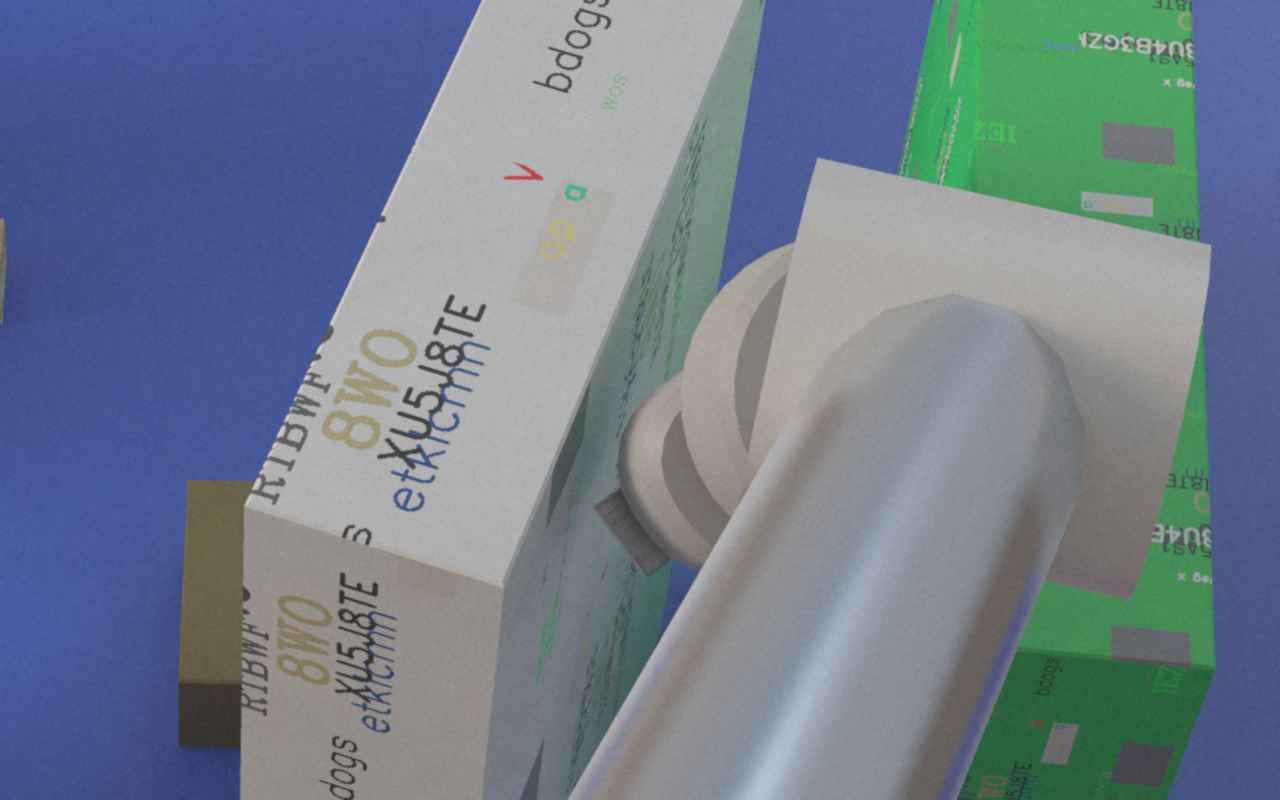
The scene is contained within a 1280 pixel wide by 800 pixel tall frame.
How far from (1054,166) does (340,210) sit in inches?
11.88

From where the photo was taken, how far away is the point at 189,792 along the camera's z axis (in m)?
1.145

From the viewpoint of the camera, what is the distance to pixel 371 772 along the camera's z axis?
901 millimetres

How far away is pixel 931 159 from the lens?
3.838 ft

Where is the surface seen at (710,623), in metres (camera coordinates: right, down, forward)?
(0.010, 0.033, 0.583)

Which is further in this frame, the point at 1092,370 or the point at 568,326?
the point at 568,326

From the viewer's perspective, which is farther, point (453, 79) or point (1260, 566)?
point (1260, 566)

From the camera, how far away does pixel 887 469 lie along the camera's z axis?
0.628 m

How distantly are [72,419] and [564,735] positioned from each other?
26.3cm

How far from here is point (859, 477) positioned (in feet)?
2.044

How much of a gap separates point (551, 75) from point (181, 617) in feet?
0.940

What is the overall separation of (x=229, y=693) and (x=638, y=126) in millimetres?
292

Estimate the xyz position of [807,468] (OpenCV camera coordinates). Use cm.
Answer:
(2.7, 1.1, 63.1)

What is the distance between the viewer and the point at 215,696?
3.711 ft

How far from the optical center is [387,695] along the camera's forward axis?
0.874 m

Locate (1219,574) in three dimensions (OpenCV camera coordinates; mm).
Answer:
(178, 54, 1222)

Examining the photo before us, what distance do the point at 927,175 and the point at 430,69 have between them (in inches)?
8.36

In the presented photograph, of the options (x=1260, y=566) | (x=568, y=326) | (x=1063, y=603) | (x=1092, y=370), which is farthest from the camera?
(x=1260, y=566)

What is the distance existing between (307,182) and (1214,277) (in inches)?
11.62

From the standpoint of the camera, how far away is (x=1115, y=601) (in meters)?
0.975

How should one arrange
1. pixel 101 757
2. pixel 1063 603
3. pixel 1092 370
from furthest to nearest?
pixel 101 757, pixel 1063 603, pixel 1092 370

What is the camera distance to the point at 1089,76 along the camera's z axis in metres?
1.077

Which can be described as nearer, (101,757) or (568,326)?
(568,326)
